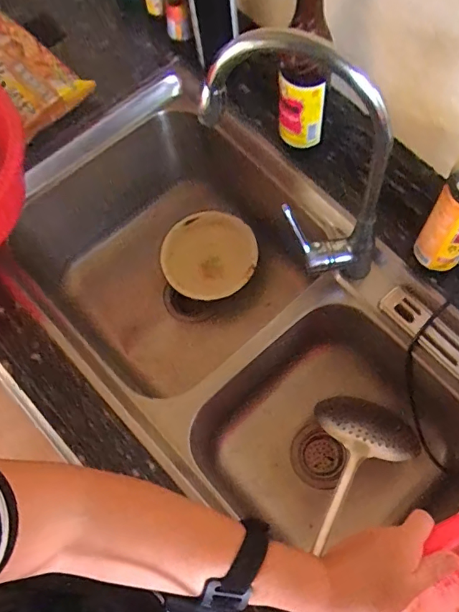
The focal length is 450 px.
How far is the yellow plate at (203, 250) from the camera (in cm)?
80.8
